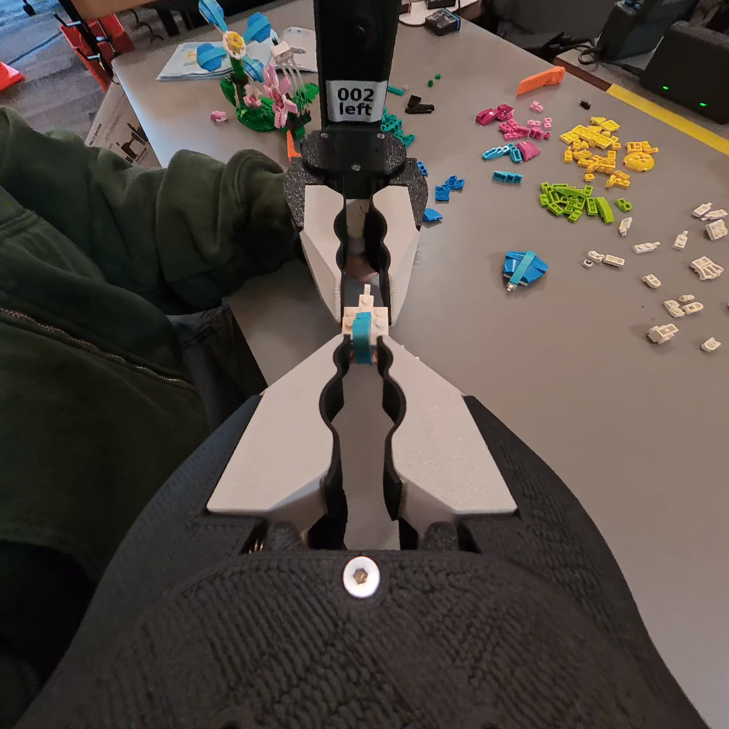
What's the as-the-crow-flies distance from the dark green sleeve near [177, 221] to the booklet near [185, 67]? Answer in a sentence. The actual distance between the dark green sleeve near [177, 221] and the booklet near [185, 67] is close to 50.0 cm.
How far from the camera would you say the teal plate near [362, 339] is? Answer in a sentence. In camera coordinates, the teal plate near [362, 339] has a depth of 14.9 cm.
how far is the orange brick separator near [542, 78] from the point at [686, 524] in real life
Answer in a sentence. The real-world distance between the point at [686, 524] and the orange brick separator near [542, 78] is approximately 55.5 cm.
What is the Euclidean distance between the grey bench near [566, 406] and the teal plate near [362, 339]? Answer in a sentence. Taking depth into account, the grey bench near [566, 406] and the teal plate near [362, 339] are 20.0 cm apart.
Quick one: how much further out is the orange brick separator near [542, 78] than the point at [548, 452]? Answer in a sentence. Seen from the camera, the orange brick separator near [542, 78] lies further off than the point at [548, 452] by about 19.1 cm.
